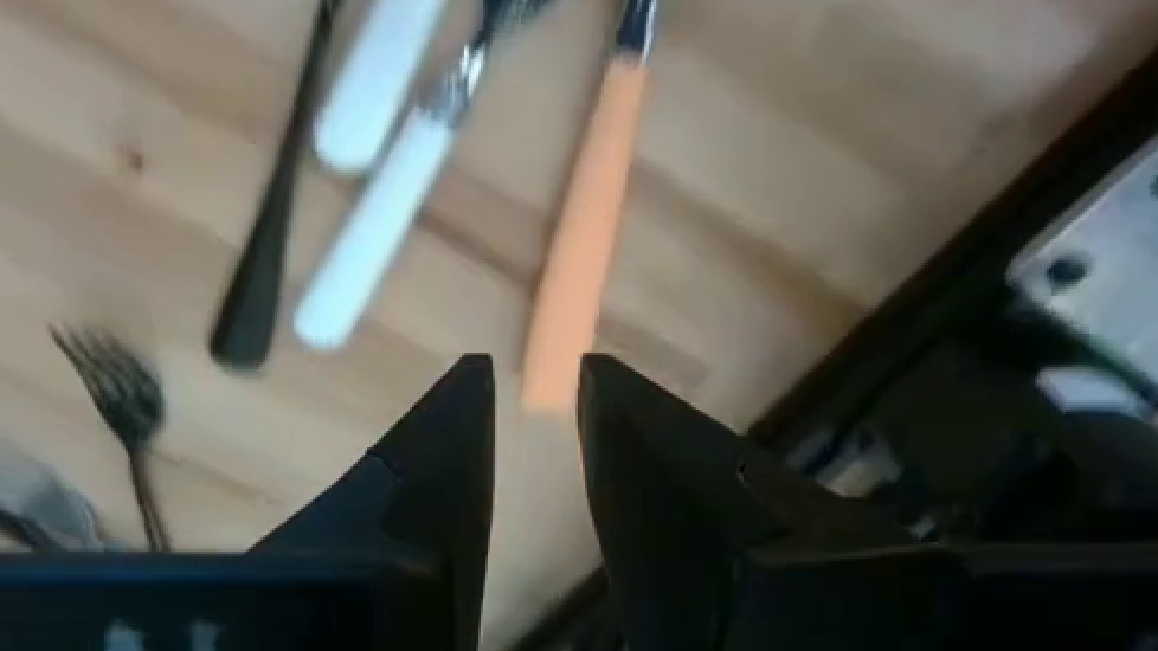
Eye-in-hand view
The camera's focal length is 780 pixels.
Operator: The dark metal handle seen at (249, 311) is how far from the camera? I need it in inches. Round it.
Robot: 9 in
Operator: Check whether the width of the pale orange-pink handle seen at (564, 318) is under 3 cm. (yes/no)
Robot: yes
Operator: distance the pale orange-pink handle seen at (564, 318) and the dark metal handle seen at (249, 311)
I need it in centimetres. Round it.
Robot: 10 cm
